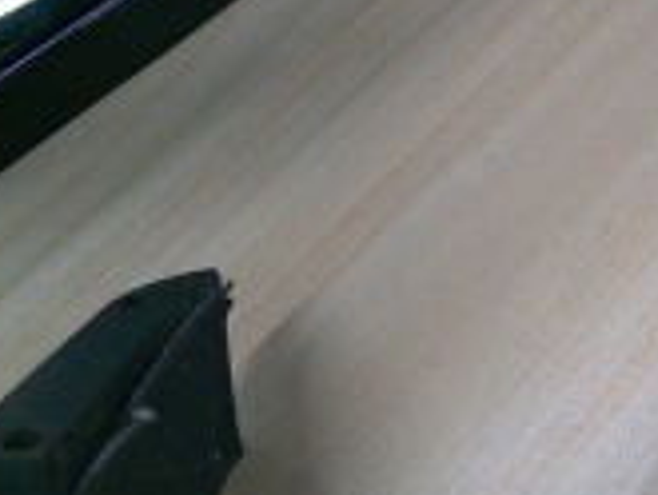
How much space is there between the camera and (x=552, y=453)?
0.10m

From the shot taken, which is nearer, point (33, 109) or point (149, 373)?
point (149, 373)

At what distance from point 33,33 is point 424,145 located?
0.06 metres

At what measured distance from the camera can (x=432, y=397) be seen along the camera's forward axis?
0.347 ft

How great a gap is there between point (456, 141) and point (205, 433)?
0.193 feet

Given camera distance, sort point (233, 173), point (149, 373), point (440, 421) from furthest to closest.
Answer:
1. point (233, 173)
2. point (440, 421)
3. point (149, 373)

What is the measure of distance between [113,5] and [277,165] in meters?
0.03

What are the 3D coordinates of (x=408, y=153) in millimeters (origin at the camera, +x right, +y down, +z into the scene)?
(12, -13, 125)

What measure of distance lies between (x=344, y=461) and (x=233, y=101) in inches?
2.27

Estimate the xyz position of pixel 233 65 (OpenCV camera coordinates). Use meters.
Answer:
(-0.014, -0.028, 0.137)

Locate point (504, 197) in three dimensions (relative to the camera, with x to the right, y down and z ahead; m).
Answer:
(0.025, -0.007, 0.119)

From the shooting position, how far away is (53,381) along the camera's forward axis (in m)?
0.07

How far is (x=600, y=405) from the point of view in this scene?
4.02 inches

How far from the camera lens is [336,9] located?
0.461 feet

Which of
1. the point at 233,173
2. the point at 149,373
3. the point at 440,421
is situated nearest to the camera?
the point at 149,373

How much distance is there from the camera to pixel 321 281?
0.12 meters

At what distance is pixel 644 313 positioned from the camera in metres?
0.11

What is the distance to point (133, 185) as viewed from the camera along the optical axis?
128 mm

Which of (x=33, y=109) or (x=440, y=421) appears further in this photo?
(x=33, y=109)

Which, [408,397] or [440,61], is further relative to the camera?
[440,61]

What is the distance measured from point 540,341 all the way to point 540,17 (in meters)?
0.06

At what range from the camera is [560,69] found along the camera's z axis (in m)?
0.13
